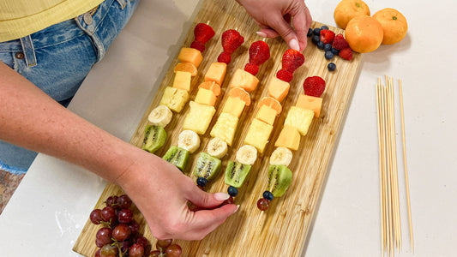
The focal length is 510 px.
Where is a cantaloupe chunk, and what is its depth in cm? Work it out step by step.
Pixel: (243, 80)
Opposite edges: (231, 77), (258, 83)
Size in pixels = √((258 − 231)² + (83 − 77)²) = 28 px
Actual size ≈ 4.7 cm
Distance from the camera = focal length × actual size ÷ size in pixels = 510 × 4.7 ÷ 28 = 85.6 cm
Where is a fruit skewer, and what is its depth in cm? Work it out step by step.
Pixel: (291, 140)
Opposite edges: (262, 210), (317, 76)
Size in pixels = √((317 − 262)² + (210 − 76)²) = 145 px
Actual size ≈ 23.9 cm
Distance from the camera = focal length × actual size ÷ size in pixels = 510 × 23.9 ÷ 145 = 84.1 cm
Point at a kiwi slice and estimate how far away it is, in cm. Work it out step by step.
Pixel: (279, 179)
Opposite edges: (277, 196), (280, 165)
Size in pixels = √((280 − 277)² + (196 − 165)²) = 31 px
Actual size ≈ 5.0 cm
Distance from the camera = focal length × actual size ÷ size in pixels = 510 × 5.0 ÷ 31 = 82.3 cm
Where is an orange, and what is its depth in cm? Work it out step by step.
Pixel: (363, 33)
Opposite edges: (345, 32), (381, 36)
Size in pixels = √((381 − 345)² + (36 − 32)²) = 36 px
Actual size ≈ 6.5 cm
Distance from the camera = focal length × actual size ÷ size in pixels = 510 × 6.5 ÷ 36 = 92.1 cm
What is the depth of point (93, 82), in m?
0.897
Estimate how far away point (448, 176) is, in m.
0.851
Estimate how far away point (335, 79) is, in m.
0.902
